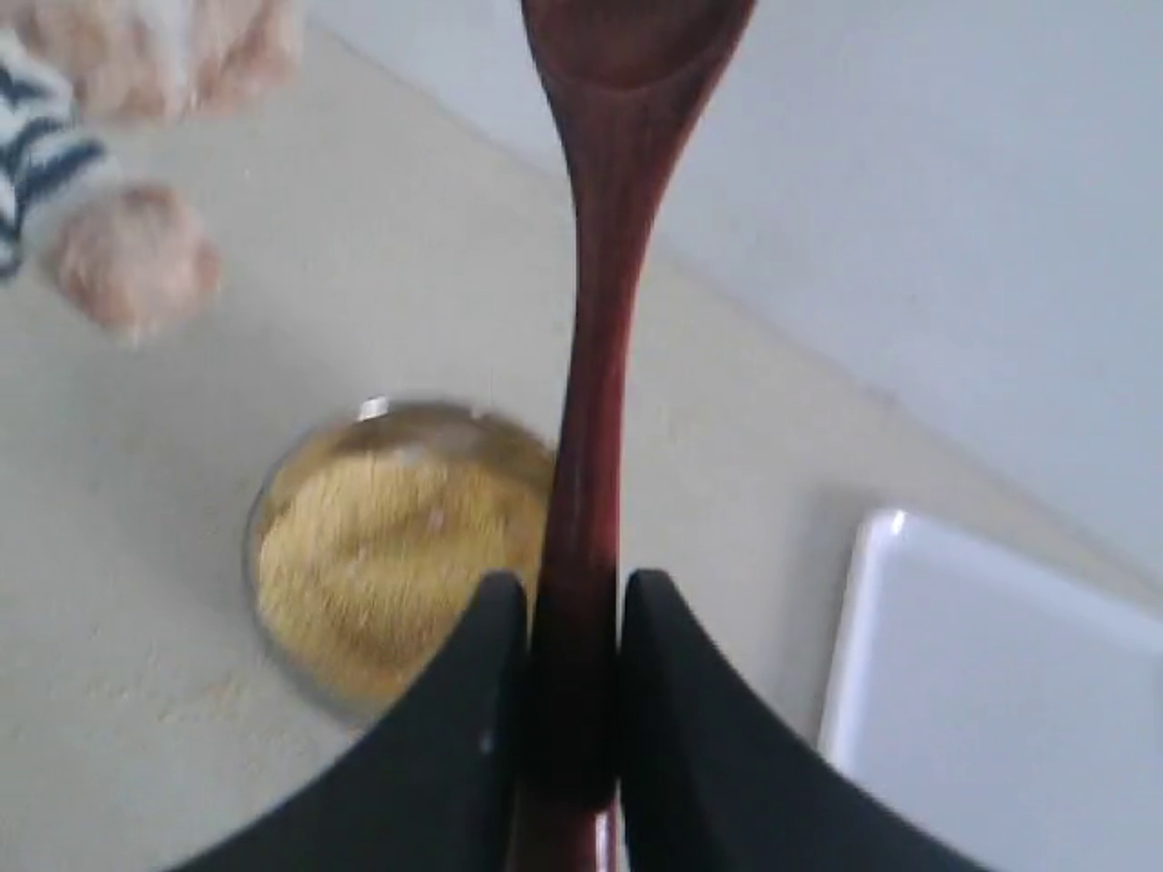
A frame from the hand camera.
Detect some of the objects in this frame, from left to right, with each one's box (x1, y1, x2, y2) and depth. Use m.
- metal bowl: [244, 398, 554, 723], 0.390 m
- yellow grain food: [256, 452, 545, 707], 0.366 m
- white tray: [821, 510, 1163, 872], 0.426 m

